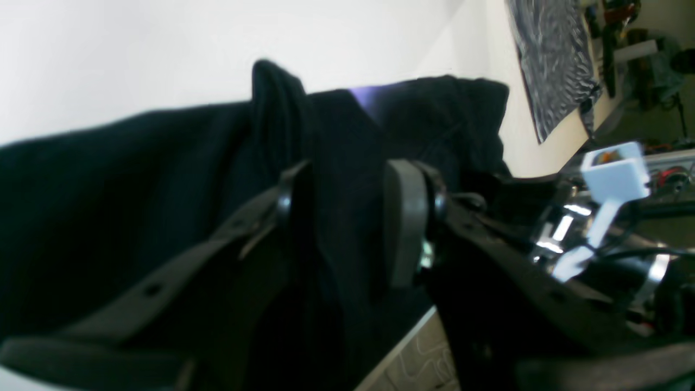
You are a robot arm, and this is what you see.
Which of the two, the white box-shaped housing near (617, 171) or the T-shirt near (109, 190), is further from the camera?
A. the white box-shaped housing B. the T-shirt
A. the white box-shaped housing
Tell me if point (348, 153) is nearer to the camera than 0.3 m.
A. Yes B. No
A. Yes
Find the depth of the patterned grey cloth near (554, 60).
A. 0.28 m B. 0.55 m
B. 0.55 m
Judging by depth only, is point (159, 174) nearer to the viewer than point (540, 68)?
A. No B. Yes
B. Yes
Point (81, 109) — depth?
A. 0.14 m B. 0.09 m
A. 0.14 m
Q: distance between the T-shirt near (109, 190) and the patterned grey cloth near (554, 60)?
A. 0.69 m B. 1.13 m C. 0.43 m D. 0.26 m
A. 0.69 m
